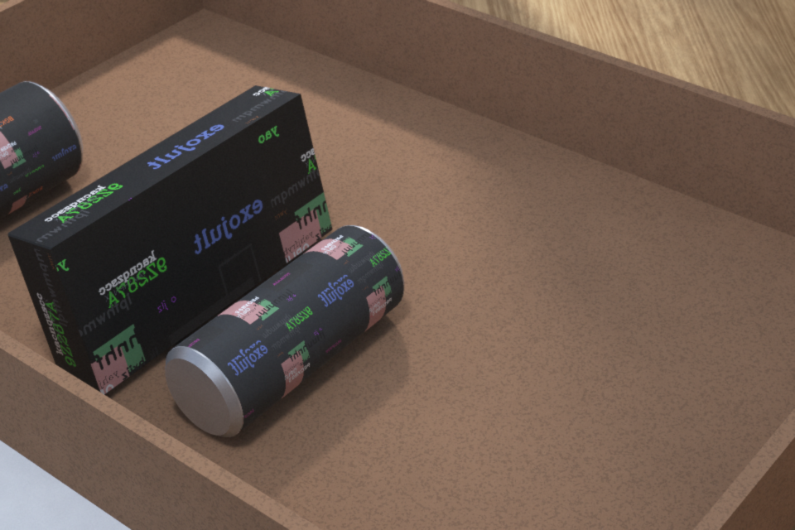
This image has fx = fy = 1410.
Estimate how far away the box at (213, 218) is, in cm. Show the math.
Actual size ≈ 18.4 cm
Edges: (40, 322), (315, 158)
Apparent size = √((315 − 40)² + (322 − 158)²) = 320 px
Distance from the camera = focal length × actual size ÷ apparent size = 1410 × 18.4 ÷ 320 = 81.1 cm
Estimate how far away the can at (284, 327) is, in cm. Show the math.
Actual size ≈ 13.9 cm
Edges: (181, 410), (387, 245)
Apparent size = √((387 − 181)² + (410 − 245)²) = 264 px
Distance from the camera = focal length × actual size ÷ apparent size = 1410 × 13.9 ÷ 264 = 74.2 cm
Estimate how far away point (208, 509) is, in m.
0.60
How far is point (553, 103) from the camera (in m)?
0.89
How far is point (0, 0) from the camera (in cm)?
111.0
